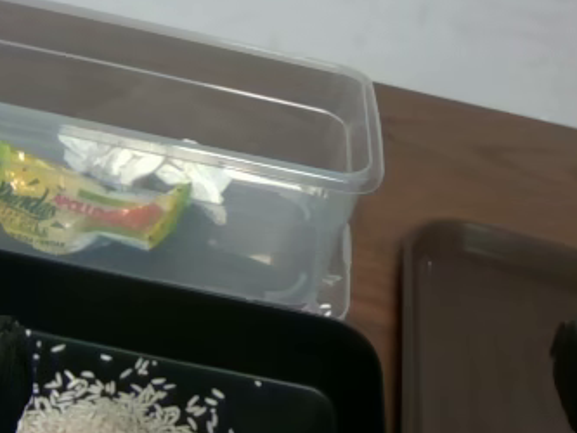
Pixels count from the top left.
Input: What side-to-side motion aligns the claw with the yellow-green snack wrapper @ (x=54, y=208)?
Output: Best guess: 119 millimetres to the left.
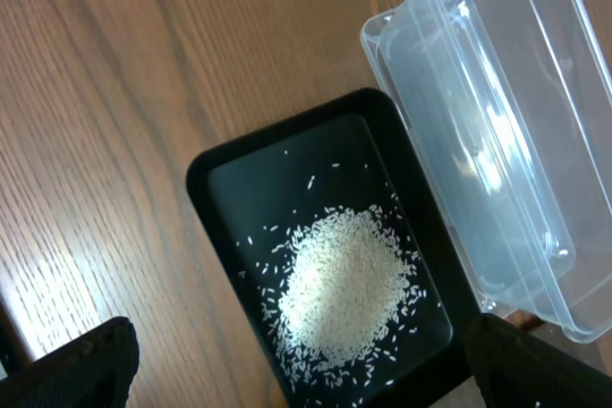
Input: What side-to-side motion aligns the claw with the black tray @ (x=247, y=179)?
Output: Best guess: 44 millimetres to the left.
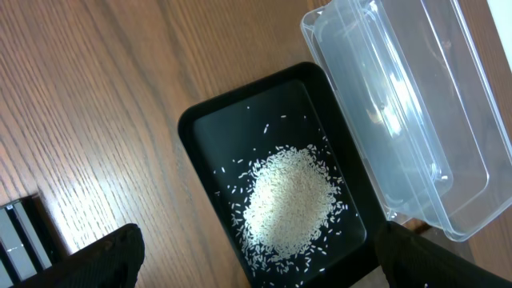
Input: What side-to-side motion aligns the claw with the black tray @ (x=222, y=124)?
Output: Best guess: 42 millimetres to the left.
